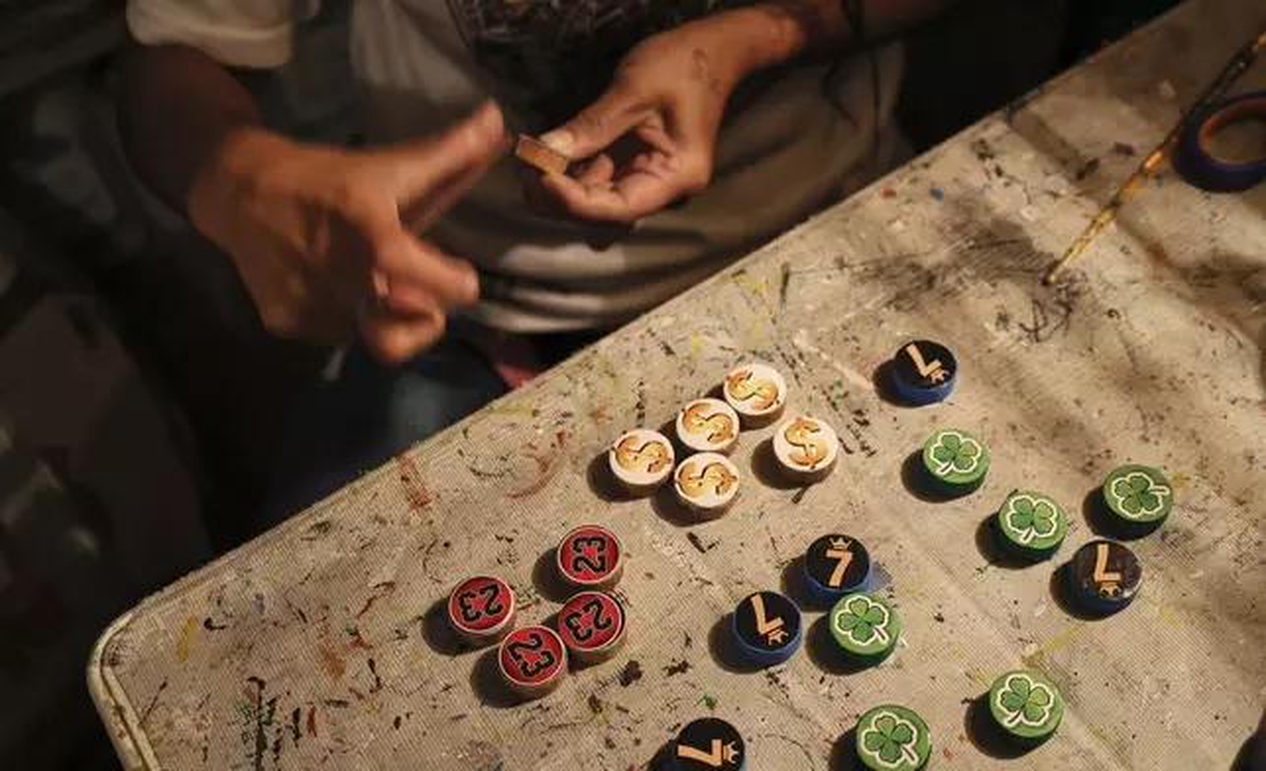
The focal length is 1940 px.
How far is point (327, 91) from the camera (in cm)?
98.4
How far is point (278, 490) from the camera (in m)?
1.170
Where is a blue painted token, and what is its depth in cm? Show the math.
Position in the image: (767, 628)
Opposite edges: (751, 594), (781, 661)
Apparent span = √((781 − 751)² + (661 − 594)²) = 73 px
Physical span ≈ 3.5 cm
Distance = focal length × physical span ÷ apparent span = 1940 × 3.5 ÷ 73 = 93.0 cm
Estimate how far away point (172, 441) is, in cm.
114.4
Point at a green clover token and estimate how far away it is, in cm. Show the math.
Position in the image: (1027, 707)
Opposite edges: (997, 679), (1052, 734)
Apparent span = √((1052 − 997)² + (734 − 679)²) = 78 px
Physical span ≈ 3.7 cm
Distance = focal length × physical span ÷ apparent span = 1940 × 3.7 ÷ 78 = 92.0 cm
